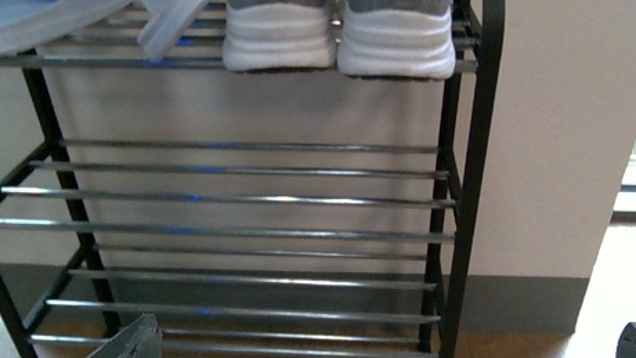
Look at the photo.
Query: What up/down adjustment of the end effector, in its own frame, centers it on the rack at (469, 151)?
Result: It's 10.2 centimeters down.
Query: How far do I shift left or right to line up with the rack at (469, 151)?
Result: My estimate is 8.7 centimeters to the right.
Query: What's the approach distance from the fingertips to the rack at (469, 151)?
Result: Looks like 31.6 centimeters.
